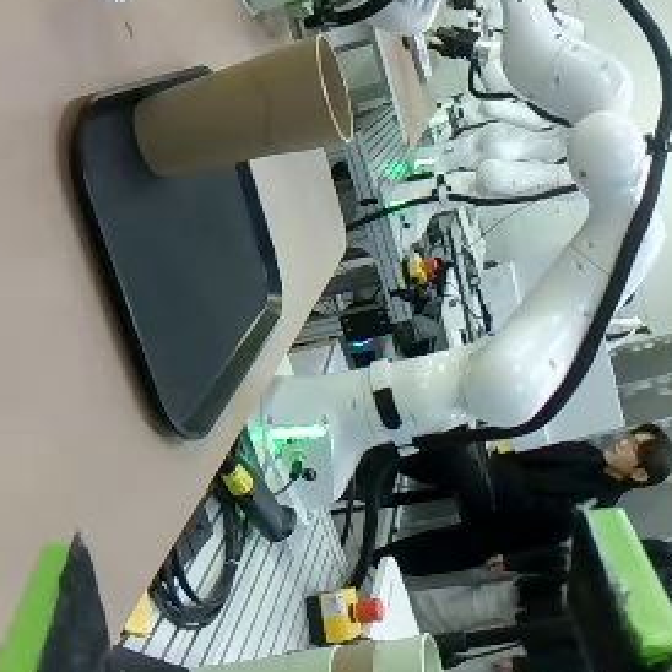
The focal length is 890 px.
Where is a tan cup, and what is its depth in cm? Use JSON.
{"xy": [280, 101], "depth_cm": 63.7}
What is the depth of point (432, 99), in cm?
330.9
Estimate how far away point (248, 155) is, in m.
0.670
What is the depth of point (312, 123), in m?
0.641
